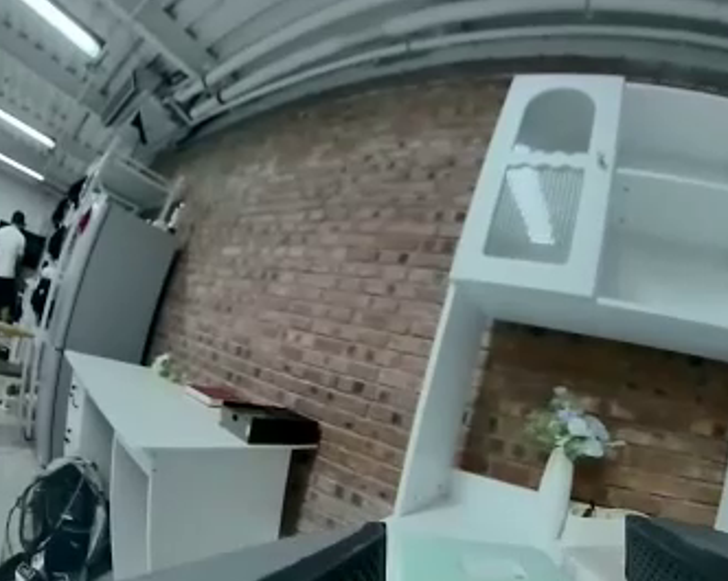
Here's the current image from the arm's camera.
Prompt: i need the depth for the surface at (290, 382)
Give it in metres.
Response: Around 1.308 metres.

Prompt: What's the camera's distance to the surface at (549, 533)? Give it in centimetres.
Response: Estimated at 49.1 centimetres.

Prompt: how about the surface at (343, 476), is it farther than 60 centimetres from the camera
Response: Yes.

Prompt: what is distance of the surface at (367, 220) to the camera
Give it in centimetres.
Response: That's 137.7 centimetres.

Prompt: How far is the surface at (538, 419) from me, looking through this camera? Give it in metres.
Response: Maybe 0.602 metres.

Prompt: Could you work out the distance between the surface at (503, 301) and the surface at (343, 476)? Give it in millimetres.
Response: Roughly 782 millimetres in a straight line.

